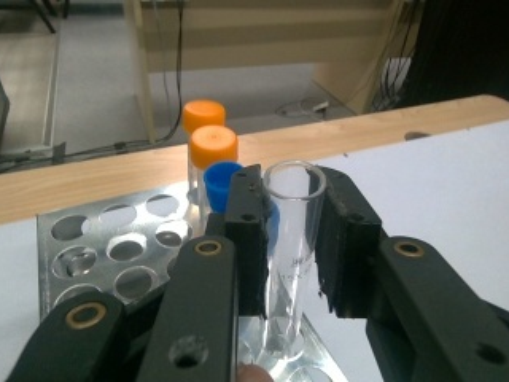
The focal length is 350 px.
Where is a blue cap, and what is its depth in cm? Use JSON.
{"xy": [221, 171], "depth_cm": 12.3}
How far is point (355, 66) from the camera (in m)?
1.865
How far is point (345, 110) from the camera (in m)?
1.966
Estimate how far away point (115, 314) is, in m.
0.059
